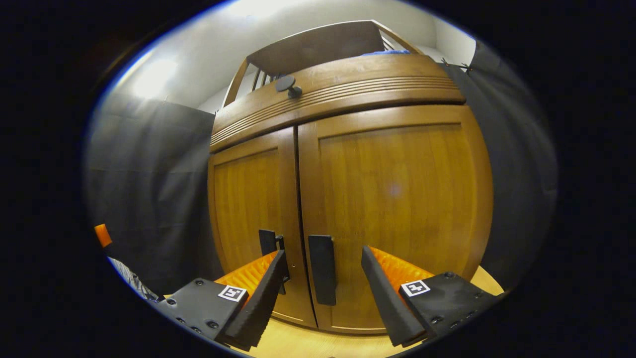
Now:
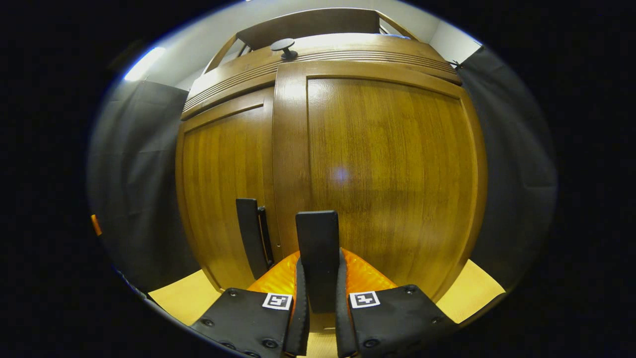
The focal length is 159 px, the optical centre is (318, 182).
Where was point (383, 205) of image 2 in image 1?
[380, 228]
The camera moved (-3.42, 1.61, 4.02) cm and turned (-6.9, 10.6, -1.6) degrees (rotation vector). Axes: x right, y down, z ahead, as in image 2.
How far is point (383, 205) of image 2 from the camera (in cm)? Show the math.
Same point in image 1: (380, 228)
Lens distortion: too large to triangulate
Depth by eye: about 17.8 cm
